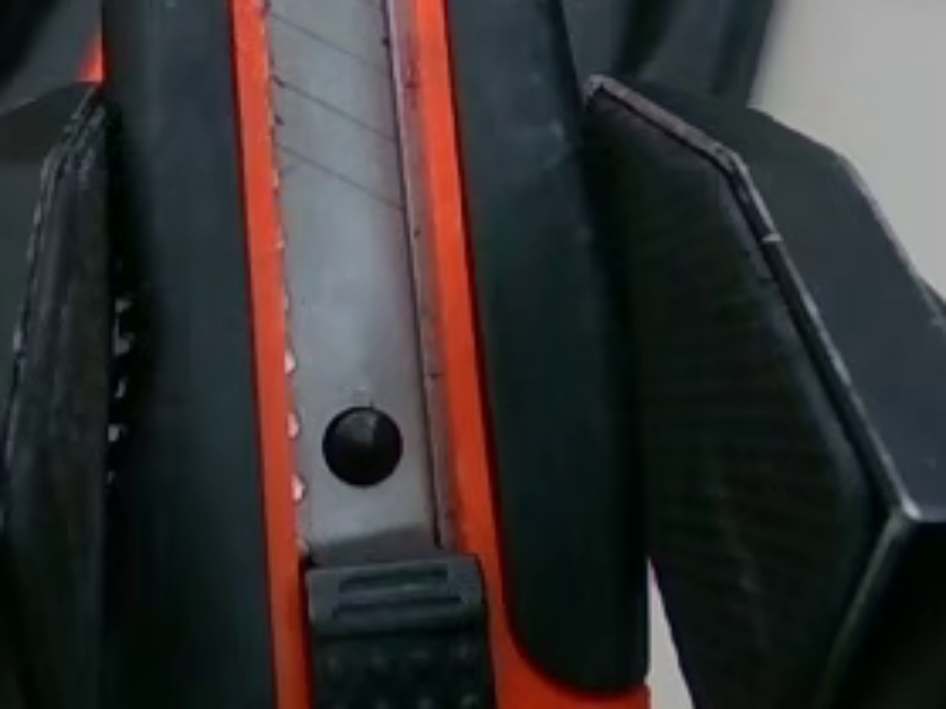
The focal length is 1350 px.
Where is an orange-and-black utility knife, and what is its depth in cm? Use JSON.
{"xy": [371, 649], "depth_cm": 7.4}
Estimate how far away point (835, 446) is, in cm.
5.8
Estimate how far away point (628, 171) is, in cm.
8.3
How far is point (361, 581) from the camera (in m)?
0.075
